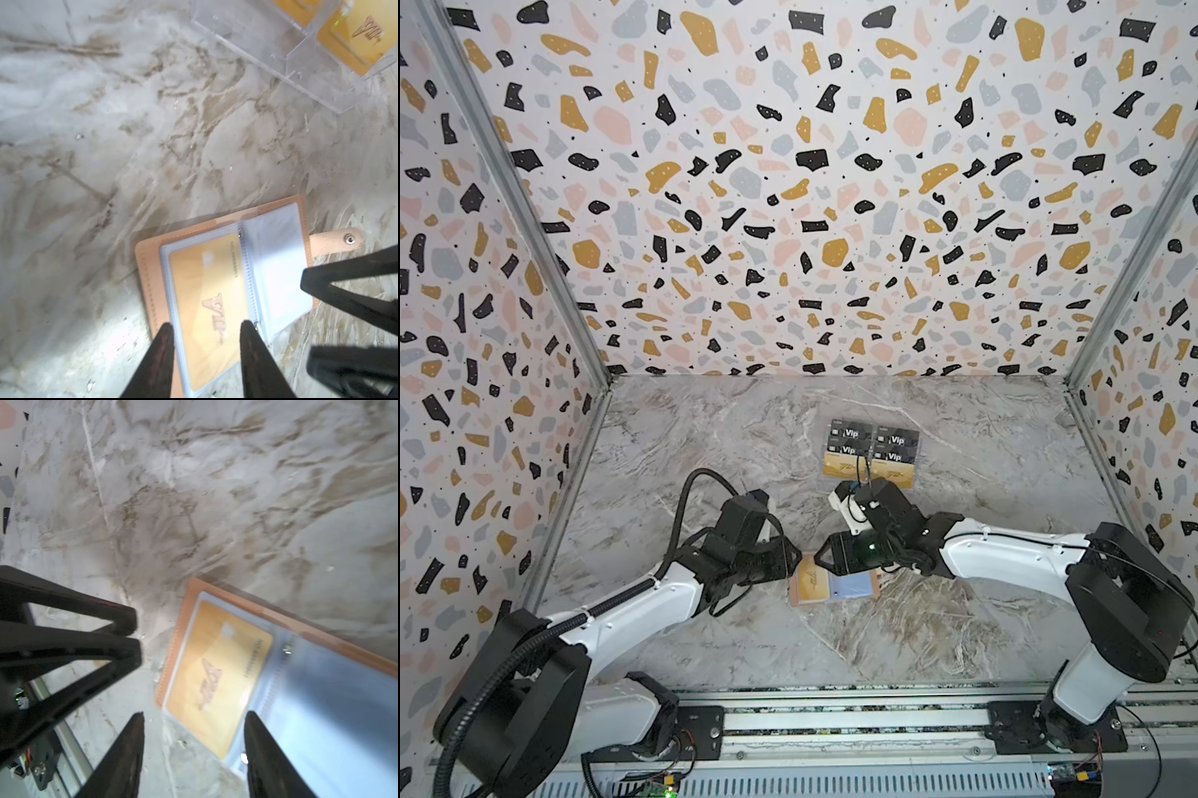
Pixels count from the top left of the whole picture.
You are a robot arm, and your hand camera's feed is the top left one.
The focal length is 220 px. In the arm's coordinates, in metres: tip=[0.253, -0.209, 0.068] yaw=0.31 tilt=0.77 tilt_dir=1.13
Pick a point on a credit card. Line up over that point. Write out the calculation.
Credit card: at (203, 296)
Going straight down, the gripper lands at: (162, 300)
Gap right in the image ≈ 0.028 m
Gap up in the image ≈ -0.003 m
Image right, in the arm's axes = (cos(yaw), sin(yaw)) = (cos(0.31), sin(0.31)) = (0.952, 0.305)
Image up, in the arm's axes = (-sin(yaw), cos(yaw)) = (-0.305, 0.952)
Move = gap right · image right + gap up · image up = 0.028 · (0.952, 0.305) + (-0.003) · (-0.305, 0.952) = (0.028, 0.006) m
New position = tip + move = (0.253, -0.209) + (0.028, 0.006) = (0.281, -0.203) m
Distance to move = √(0.028² + 0.006²) = 0.029 m
Lined up already (within 0.02 m)? 0.029 ≥ 0.02, so no
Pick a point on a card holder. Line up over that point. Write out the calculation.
Card holder: at (149, 265)
Going straight down, the gripper lands at: (162, 300)
Gap right in the image ≈ -0.008 m
Gap up in the image ≈ 0.020 m
Image right, in the arm's axes = (cos(yaw), sin(yaw)) = (cos(0.31), sin(0.31)) = (0.952, 0.305)
Image up, in the arm's axes = (-sin(yaw), cos(yaw)) = (-0.305, 0.952)
Move = gap right · image right + gap up · image up = -0.008 · (0.952, 0.305) + 0.020 · (-0.305, 0.952) = (-0.014, 0.017) m
New position = tip + move = (0.253, -0.209) + (-0.014, 0.017) = (0.239, -0.192) m
Distance to move = √((-0.014)² + 0.017²) = 0.022 m
Lined up already (within 0.02 m)? 0.022 ≥ 0.02, so no
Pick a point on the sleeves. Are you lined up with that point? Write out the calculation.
Sleeves: at (275, 268)
Going straight down, the gripper lands at: (162, 300)
Gap right in the image ≈ 0.096 m
Gap up in the image ≈ 0.008 m
Image right, in the arm's axes = (cos(yaw), sin(yaw)) = (cos(0.31), sin(0.31)) = (0.952, 0.305)
Image up, in the arm's axes = (-sin(yaw), cos(yaw)) = (-0.305, 0.952)
Move = gap right · image right + gap up · image up = 0.096 · (0.952, 0.305) + 0.008 · (-0.305, 0.952) = (0.089, 0.037) m
New position = tip + move = (0.253, -0.209) + (0.089, 0.037) = (0.342, -0.172) m
Distance to move = √(0.089² + 0.037²) = 0.096 m
Lined up (within 0.02 m)? 0.096 ≥ 0.02, so no
